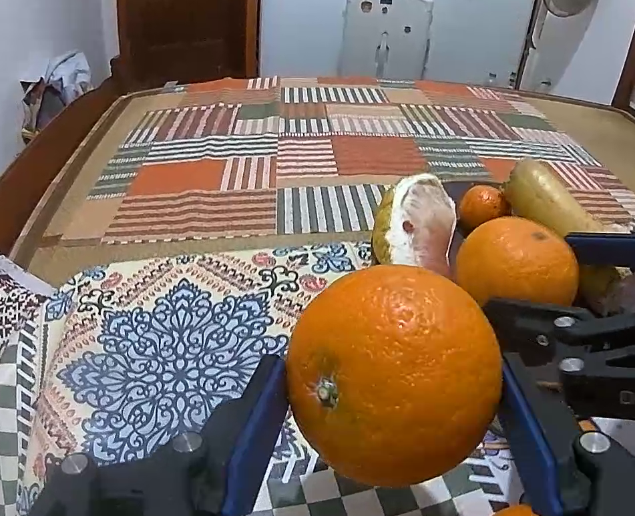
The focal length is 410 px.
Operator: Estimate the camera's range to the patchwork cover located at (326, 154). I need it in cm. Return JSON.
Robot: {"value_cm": 78.7}
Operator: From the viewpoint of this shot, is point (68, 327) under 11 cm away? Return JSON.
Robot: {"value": false}
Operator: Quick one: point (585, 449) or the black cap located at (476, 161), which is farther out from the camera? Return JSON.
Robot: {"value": null}
